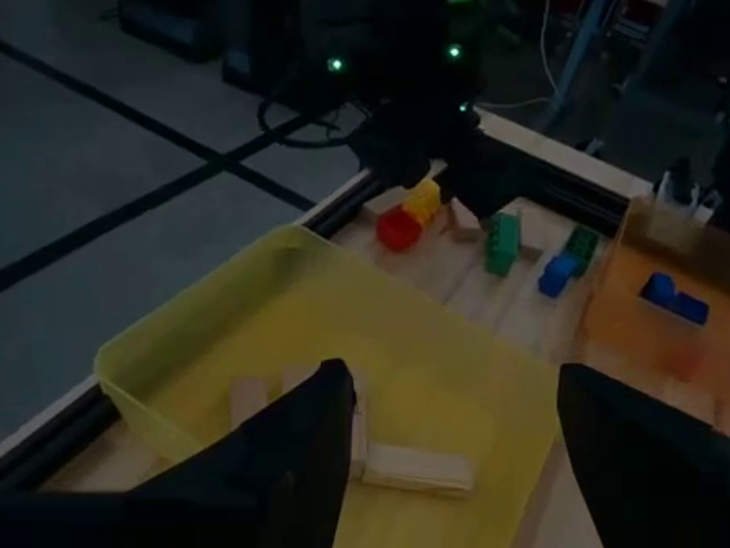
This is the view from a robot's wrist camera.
Query: Were the two exactly the same model, which would appear tinier in this gripper's view, the green brick at (x=501, y=247) or the tan wooden block at (x=410, y=468)?
Result: The green brick.
Query: When rendering a z-buffer whose values increase with distance from the camera, which has the smaller value, the tan wooden block at (x=410, y=468) or the green brick at (x=501, y=247)?
Result: The tan wooden block.
